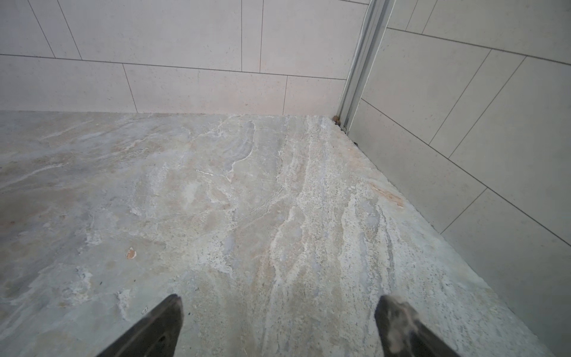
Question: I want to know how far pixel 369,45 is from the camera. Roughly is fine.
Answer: Close to 406 mm.

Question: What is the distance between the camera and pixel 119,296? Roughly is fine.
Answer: I'd say 159 mm.

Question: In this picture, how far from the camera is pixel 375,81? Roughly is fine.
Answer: Pixel 375,81 sits about 417 mm away.

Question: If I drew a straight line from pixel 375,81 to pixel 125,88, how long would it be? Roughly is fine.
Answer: ~496 mm

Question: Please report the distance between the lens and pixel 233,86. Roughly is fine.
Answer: Depth: 420 mm.

